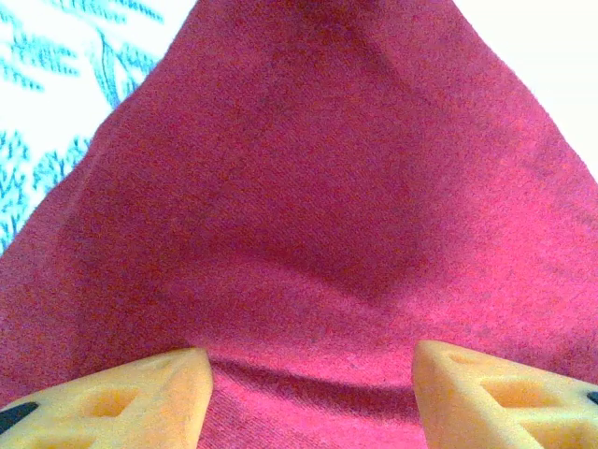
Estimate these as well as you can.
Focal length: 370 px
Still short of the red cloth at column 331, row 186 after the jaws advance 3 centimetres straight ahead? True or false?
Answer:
false
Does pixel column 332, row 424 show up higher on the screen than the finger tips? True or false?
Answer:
false
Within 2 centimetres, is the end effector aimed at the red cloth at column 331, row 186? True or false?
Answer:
false
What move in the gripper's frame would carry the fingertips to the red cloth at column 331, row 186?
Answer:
0.6 centimetres to the right, then 4.0 centimetres up, then 1.9 centimetres forward
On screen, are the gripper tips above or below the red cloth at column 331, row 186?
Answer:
below
